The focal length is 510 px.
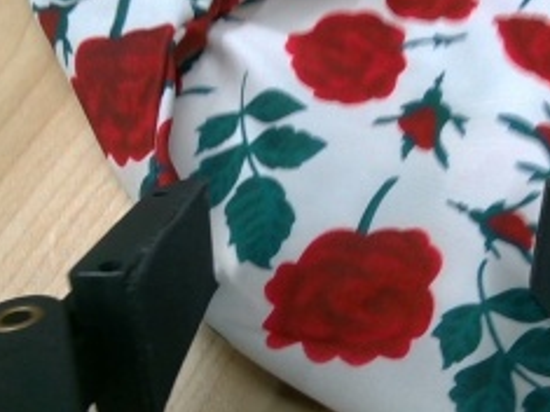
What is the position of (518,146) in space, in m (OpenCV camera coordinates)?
(0.054, -0.013, 0.107)

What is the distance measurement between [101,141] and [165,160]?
0.093 ft

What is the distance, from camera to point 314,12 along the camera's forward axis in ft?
0.45

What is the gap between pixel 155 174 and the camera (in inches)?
4.17

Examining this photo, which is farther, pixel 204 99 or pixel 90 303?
pixel 204 99

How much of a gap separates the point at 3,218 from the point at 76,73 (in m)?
0.04

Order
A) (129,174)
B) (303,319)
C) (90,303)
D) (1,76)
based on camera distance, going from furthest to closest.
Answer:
(1,76)
(129,174)
(303,319)
(90,303)

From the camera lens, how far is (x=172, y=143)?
119 millimetres

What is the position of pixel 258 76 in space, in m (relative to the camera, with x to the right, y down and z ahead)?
(-0.004, -0.031, 0.124)

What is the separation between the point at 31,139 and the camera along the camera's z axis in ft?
0.44

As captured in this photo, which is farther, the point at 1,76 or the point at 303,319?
the point at 1,76

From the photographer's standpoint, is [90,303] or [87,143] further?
[87,143]

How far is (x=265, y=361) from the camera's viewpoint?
0.338 ft

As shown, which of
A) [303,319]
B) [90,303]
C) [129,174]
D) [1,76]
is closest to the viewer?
[90,303]

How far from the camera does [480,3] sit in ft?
0.43

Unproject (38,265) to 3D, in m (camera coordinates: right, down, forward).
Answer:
(-0.052, 0.013, 0.119)

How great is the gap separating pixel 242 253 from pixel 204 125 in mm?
35

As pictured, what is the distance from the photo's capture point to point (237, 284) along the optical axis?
0.10 m

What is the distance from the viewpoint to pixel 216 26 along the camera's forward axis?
0.14 metres

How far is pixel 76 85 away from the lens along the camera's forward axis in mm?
137

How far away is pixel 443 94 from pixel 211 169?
5.7cm

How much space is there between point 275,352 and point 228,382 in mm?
11
